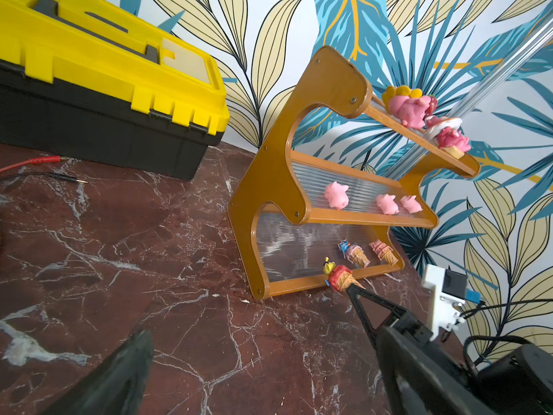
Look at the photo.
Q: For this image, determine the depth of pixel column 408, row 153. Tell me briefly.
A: Approximately 88.6 cm.
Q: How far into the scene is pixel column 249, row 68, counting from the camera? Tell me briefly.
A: The depth is 53.3 cm.
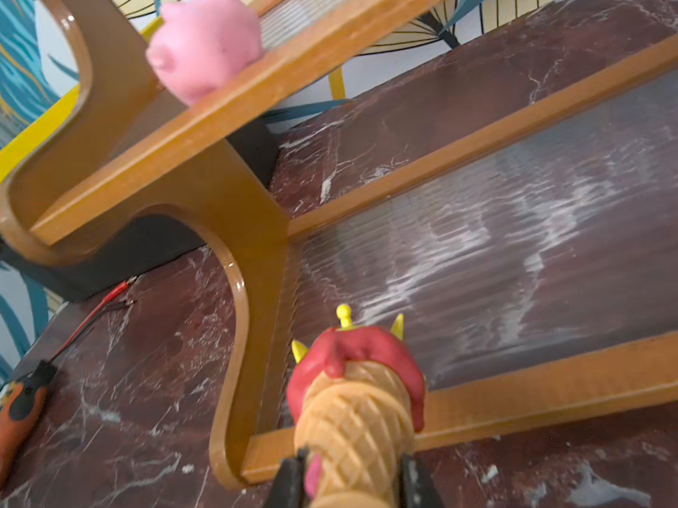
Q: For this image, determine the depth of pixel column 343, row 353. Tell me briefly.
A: Approximately 11.3 cm.
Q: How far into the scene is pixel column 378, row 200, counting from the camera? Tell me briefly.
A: The depth is 31.0 cm.
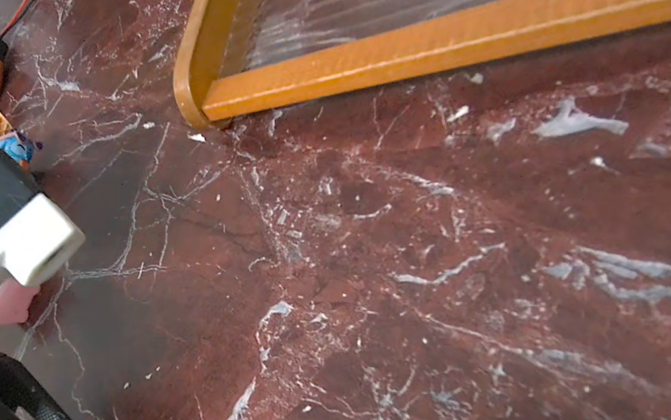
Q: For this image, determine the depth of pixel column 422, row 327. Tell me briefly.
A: Approximately 19.2 cm.
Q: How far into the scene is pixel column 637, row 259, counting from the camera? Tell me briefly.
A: The depth is 17.7 cm.
